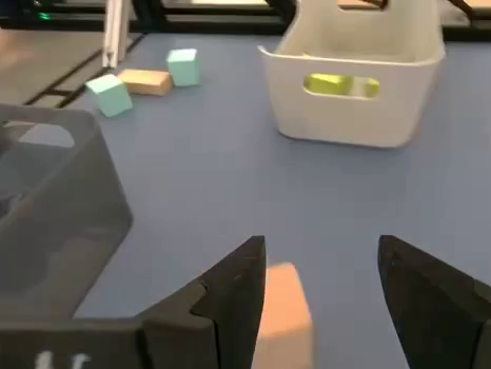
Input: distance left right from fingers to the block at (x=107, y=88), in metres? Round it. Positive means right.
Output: -0.19
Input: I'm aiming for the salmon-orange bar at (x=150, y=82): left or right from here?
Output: left
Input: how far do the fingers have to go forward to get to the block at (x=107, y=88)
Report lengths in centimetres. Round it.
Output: 26
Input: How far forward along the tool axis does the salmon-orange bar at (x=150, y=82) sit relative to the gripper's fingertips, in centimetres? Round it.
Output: 29
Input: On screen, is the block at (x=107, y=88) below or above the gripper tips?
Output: above
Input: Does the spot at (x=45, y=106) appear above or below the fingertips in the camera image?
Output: above
